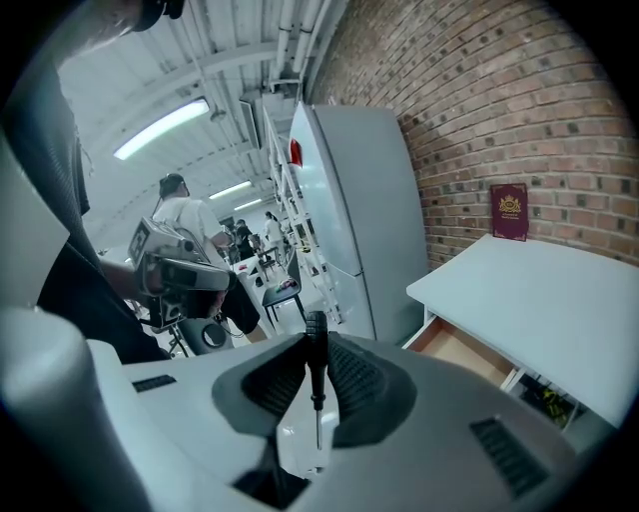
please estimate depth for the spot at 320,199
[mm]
733 mm
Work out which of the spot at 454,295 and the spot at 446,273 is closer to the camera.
The spot at 454,295
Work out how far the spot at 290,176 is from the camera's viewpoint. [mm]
1018 mm
